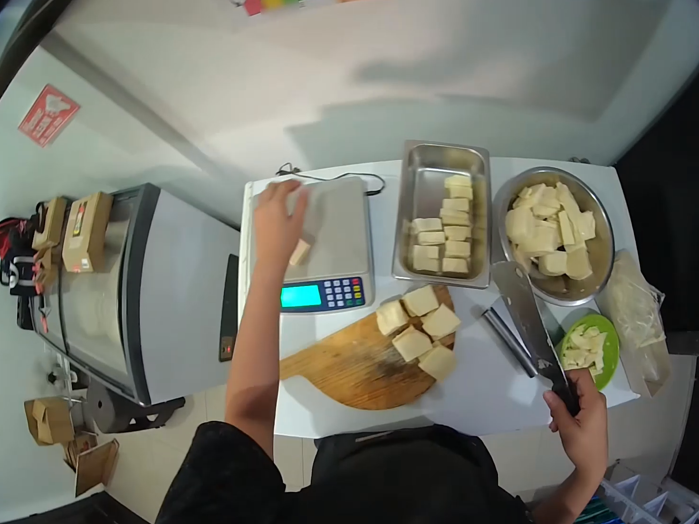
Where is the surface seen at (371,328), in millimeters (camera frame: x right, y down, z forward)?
(37, 116, 498)

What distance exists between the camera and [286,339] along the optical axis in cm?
53.6

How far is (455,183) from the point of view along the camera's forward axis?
51.5 cm

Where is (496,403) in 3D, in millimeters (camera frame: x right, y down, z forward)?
(332, 314, 539)

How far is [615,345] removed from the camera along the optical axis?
355mm

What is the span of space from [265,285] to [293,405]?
0.275 metres

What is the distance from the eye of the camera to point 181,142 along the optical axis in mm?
663

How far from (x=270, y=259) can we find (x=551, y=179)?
506 mm

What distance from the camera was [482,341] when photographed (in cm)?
47.8

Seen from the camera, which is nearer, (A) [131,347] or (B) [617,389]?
(B) [617,389]

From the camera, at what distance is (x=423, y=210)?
52.3 cm

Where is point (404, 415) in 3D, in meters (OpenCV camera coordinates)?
(0.096, 0.265, 0.450)

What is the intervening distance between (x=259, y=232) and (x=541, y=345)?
374mm

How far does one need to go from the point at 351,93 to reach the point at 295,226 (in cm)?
36.9

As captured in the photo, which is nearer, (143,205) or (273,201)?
(273,201)

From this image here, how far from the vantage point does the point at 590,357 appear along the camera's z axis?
0.379 meters

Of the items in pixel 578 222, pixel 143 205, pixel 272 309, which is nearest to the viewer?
pixel 272 309

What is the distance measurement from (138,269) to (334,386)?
654 mm

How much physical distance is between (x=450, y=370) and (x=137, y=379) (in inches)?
33.11

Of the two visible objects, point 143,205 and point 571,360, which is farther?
point 143,205

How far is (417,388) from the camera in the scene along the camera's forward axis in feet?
1.493

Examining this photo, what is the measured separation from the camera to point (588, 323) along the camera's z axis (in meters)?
0.391

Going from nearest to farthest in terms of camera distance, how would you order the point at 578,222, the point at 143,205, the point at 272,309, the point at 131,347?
the point at 272,309
the point at 578,222
the point at 131,347
the point at 143,205
